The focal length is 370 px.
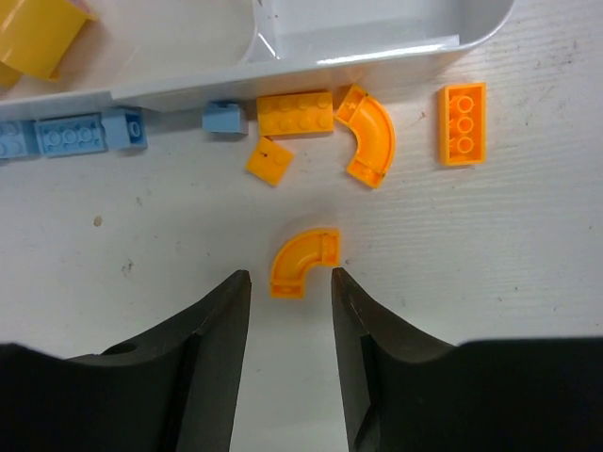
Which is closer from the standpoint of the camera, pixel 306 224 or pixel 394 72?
pixel 394 72

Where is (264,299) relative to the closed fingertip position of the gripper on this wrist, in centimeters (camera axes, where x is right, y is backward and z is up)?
(-1.4, -3.5, -1.6)

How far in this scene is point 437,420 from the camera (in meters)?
0.042

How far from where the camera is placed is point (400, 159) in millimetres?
165

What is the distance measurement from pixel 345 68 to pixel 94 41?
116 mm

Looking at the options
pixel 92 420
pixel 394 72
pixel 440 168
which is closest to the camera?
pixel 92 420

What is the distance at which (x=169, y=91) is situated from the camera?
5.08 inches

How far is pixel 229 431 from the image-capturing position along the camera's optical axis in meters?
0.107

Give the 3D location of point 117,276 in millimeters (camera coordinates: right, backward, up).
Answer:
(-95, -188, -24)

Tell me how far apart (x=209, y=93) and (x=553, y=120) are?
0.470ft

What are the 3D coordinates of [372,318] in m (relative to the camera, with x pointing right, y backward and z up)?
(0.017, -0.093, -0.022)

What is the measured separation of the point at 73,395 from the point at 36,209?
0.181 m

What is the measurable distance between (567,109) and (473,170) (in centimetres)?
4.5

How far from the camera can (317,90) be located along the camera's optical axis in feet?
0.519

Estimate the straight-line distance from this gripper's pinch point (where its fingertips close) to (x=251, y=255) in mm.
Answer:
37

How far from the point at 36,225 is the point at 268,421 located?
0.516ft

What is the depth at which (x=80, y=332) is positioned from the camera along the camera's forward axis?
0.646 feet

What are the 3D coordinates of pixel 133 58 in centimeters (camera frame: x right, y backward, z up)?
(-7.5, -16.2, 7.5)

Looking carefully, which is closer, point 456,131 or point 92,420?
point 92,420

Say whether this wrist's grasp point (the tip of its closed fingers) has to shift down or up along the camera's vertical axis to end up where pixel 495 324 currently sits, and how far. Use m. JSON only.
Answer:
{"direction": "down", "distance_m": 0.027}

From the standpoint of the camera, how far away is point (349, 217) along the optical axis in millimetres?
172

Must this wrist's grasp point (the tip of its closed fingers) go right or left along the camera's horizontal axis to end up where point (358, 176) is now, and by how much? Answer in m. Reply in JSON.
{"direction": "right", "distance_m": 0.029}

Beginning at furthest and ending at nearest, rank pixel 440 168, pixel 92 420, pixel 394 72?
pixel 440 168 > pixel 394 72 > pixel 92 420

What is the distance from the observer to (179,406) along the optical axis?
65 millimetres

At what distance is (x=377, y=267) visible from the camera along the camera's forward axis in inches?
6.95

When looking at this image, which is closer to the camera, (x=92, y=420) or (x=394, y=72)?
(x=92, y=420)

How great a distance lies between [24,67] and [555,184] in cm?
22.1
